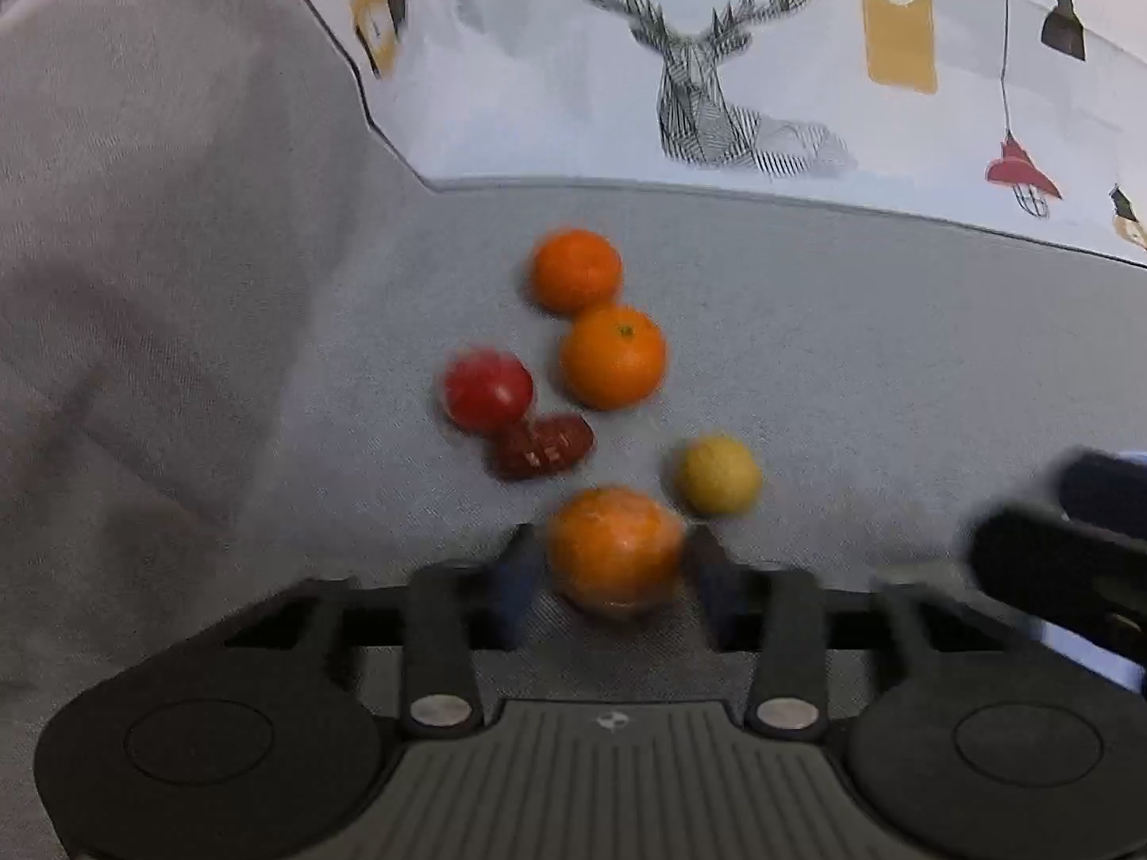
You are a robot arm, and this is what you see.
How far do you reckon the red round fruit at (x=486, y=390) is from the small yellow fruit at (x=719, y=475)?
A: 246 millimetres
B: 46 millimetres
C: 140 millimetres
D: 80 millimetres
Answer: D: 80 millimetres
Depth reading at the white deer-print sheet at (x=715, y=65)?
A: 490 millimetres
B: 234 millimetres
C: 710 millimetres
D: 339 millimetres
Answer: D: 339 millimetres
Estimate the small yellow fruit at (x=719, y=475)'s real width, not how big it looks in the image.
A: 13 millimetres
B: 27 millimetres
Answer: B: 27 millimetres
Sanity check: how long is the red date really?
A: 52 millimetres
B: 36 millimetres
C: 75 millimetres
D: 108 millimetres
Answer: B: 36 millimetres
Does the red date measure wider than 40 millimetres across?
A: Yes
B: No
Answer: B: No
